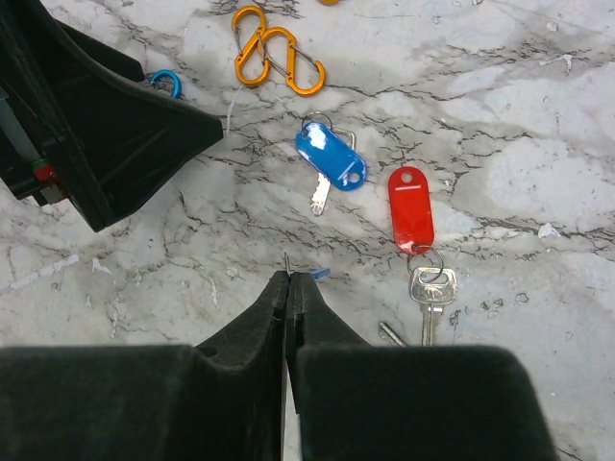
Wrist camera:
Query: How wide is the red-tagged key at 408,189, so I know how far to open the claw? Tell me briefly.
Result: About 0.021 m, judging by the image.
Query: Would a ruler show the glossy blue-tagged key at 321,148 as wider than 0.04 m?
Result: No
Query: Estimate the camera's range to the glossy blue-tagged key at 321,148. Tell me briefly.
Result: Maybe 0.218 m.
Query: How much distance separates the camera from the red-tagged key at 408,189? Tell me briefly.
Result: Approximately 0.208 m.
